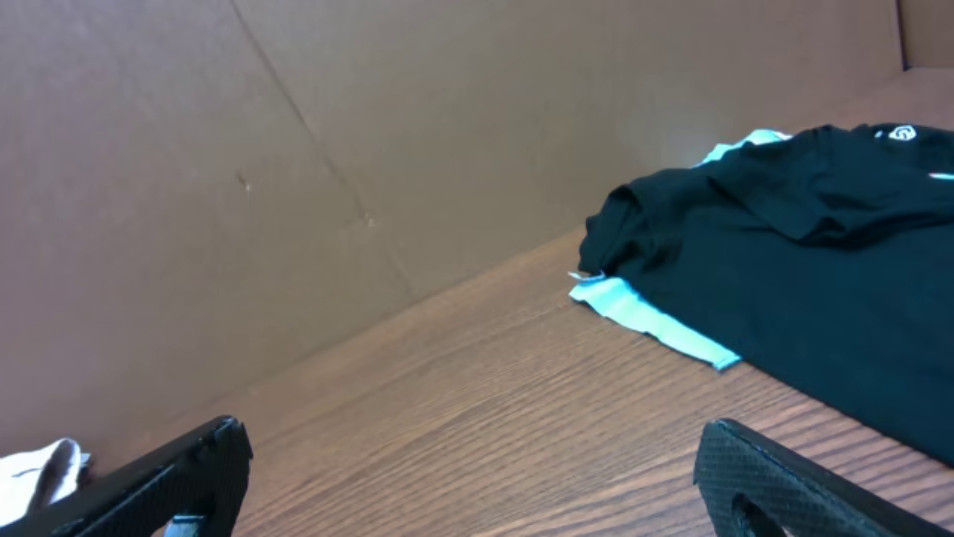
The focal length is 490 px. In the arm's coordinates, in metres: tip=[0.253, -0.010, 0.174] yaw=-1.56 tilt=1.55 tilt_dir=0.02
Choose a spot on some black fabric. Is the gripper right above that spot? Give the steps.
Black fabric: at (783, 243)
Spot straight below the gripper: below the picture
Error right in the picture ≈ 0.180 m
Error up in the picture ≈ 0.266 m
Picture right, in the arm's axes = (cos(yaw), sin(yaw)) = (cos(-1.56), sin(-1.56)) = (0.011, -1.000)
Picture up, in the arm's axes = (-sin(yaw), cos(yaw)) = (1.000, 0.011)
Move = error right × picture right + error up × picture up = 0.180 × (0.011, -1.000) + 0.266 × (1.000, 0.011) = (0.268, -0.177) m
New position = tip + move = (0.253, -0.010) + (0.268, -0.177) = (0.521, -0.187) m
Length of the move = √(0.268² + (-0.177)²) = 0.321 m
Lined up (within 0.02 m)? 0.321 ≥ 0.02, so no
